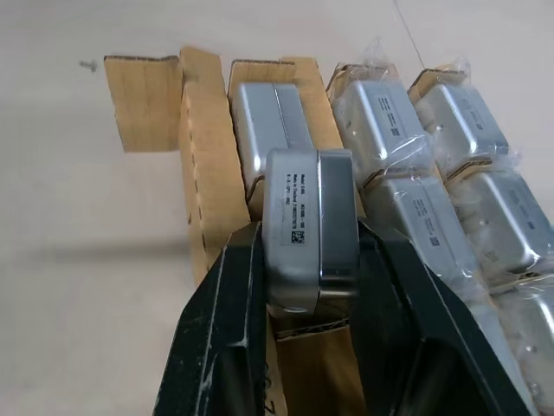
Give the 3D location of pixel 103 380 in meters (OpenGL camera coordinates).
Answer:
(-0.059, -0.061, -0.119)

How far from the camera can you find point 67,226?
0.14 metres

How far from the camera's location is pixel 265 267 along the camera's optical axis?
0.08 metres

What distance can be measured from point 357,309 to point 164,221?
9.7cm

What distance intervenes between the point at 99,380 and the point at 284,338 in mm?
71

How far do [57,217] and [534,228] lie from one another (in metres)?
0.19

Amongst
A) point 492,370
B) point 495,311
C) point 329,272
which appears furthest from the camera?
point 495,311

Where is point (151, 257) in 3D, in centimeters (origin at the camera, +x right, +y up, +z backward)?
(-5.0, -2.1, -14.1)

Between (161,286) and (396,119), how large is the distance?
0.12 m

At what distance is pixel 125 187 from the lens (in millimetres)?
150

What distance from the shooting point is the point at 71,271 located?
13.1 cm

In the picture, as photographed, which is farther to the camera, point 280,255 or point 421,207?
point 421,207

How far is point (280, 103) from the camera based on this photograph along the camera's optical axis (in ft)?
0.43

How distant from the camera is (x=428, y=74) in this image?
159 mm

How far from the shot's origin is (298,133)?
12.6 centimetres

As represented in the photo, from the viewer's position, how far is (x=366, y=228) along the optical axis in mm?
84

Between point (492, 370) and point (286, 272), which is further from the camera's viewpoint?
point (286, 272)

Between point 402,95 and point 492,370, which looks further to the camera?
point 402,95

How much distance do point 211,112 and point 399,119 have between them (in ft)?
0.25

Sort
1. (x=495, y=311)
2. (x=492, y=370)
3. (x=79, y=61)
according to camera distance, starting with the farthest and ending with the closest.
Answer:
(x=79, y=61), (x=495, y=311), (x=492, y=370)

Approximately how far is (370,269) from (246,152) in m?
0.07

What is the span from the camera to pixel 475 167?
14.4 cm

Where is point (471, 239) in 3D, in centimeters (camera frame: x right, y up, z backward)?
(8.3, -1.4, -14.2)
